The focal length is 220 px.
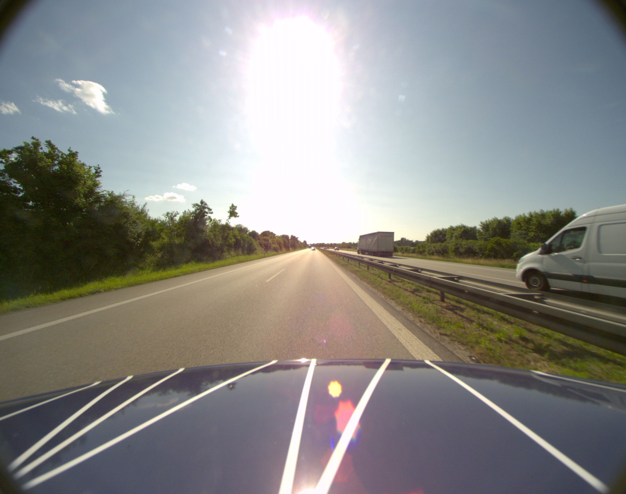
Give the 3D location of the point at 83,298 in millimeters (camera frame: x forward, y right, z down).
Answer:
(8161, -8579, 1821)

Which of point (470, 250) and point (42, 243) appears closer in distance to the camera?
point (42, 243)

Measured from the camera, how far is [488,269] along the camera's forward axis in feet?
53.9

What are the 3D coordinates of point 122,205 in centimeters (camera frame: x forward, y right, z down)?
(1292, -1128, -259)

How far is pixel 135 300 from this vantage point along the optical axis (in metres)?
7.57

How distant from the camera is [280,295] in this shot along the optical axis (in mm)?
7651

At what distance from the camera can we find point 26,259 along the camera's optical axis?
990 cm

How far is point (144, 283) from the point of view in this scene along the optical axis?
450 inches

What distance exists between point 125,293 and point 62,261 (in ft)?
17.5

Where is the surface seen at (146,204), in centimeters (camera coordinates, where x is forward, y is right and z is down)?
(1631, -1242, -332)

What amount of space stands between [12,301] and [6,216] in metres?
4.18

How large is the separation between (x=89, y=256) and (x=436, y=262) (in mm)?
27829

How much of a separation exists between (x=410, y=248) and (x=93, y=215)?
60.7 m

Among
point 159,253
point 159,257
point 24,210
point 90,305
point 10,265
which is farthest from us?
point 159,253

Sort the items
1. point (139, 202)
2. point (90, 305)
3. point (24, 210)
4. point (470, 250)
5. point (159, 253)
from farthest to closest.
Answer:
1. point (470, 250)
2. point (159, 253)
3. point (139, 202)
4. point (24, 210)
5. point (90, 305)

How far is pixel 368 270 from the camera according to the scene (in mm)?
13522

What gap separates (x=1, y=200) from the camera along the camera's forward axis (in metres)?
9.16

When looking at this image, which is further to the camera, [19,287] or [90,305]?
[19,287]

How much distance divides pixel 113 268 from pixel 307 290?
13273mm

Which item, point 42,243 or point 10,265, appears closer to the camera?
point 10,265

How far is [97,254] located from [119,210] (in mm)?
2899

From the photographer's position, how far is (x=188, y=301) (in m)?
7.18

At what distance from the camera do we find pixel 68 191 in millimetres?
10621
